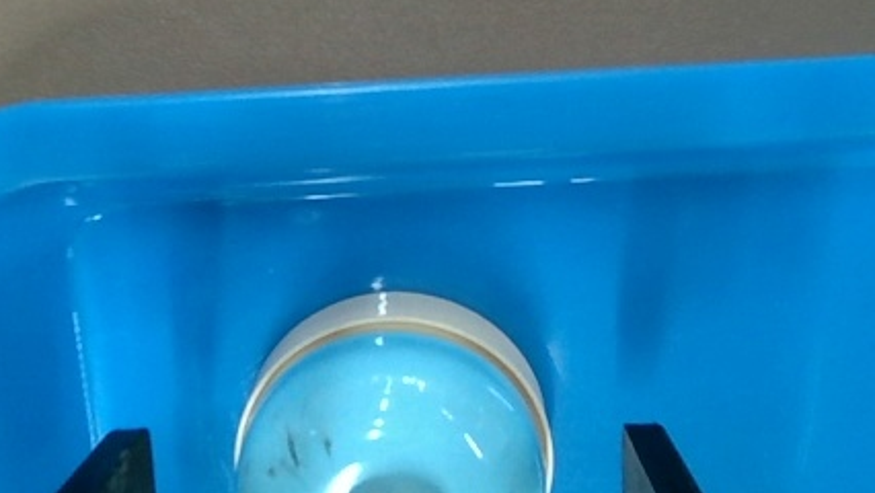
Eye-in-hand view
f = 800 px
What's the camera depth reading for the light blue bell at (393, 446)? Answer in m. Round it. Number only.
0.13

